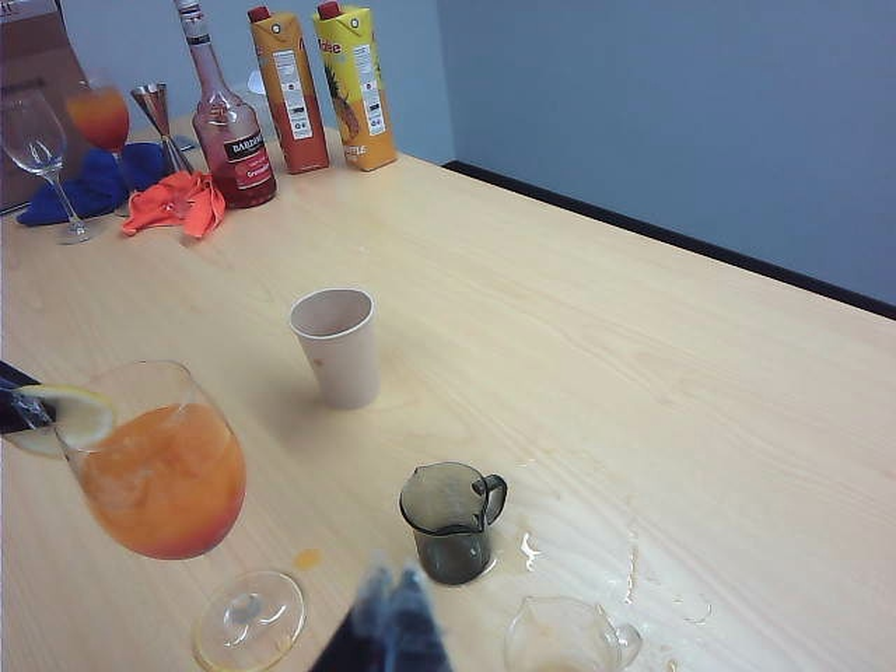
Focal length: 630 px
What's the minimum gripper opening that fits around the beige paper cup at (338, 349)?
[A] 0.117 m
[B] 0.061 m
[C] 0.427 m
[D] 0.224 m

B

Work out whether the goblet at (158, 483) or the bottle at (231, 133) is the more distant one.
[A] the goblet
[B] the bottle

B

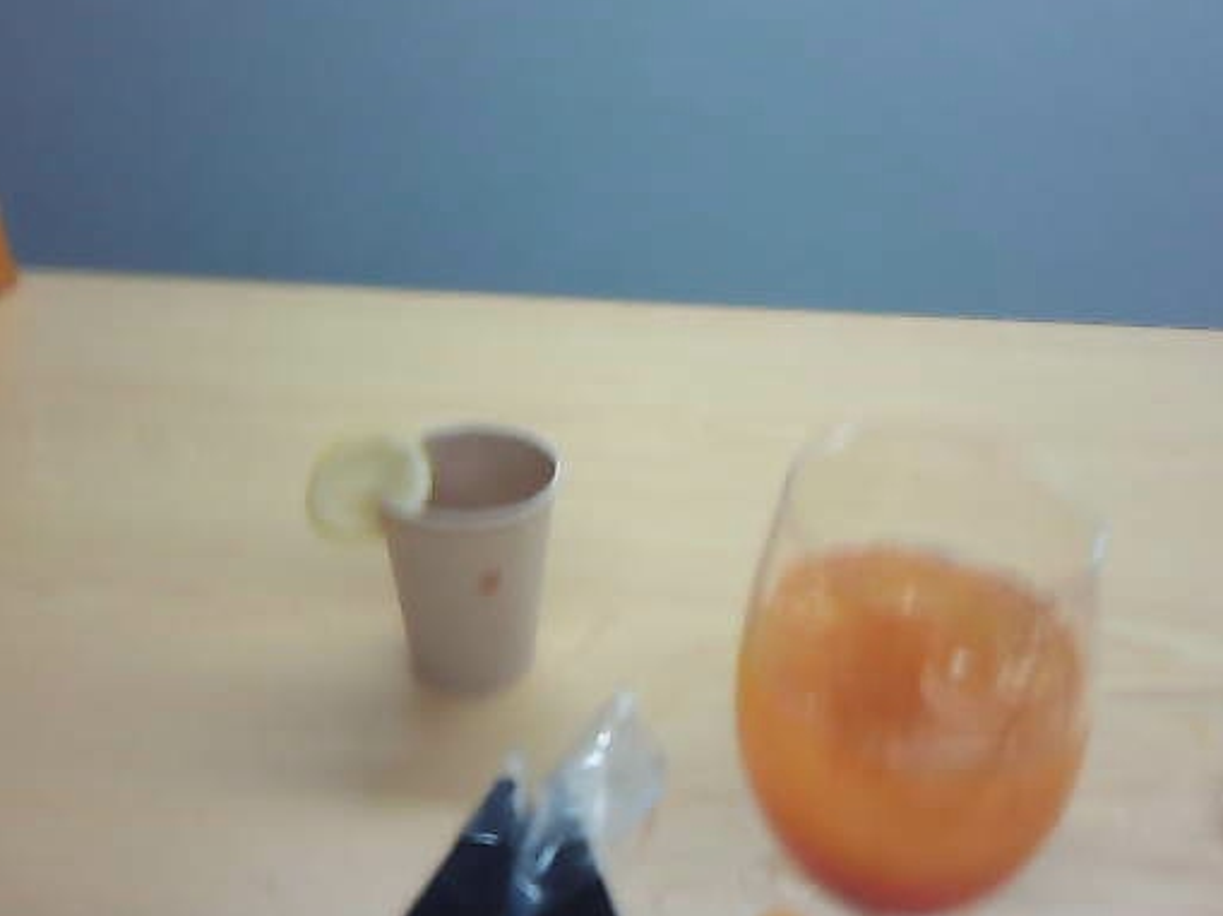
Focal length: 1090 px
What's the minimum gripper opening that fits around the lemon slice at (366, 489)?
[A] 0.027 m
[B] 0.081 m
[C] 0.046 m
[D] 0.142 m

C

Work out whether the goblet at (919, 686) or the beige paper cup at (474, 556) is the more distant one.
[A] the goblet
[B] the beige paper cup

B

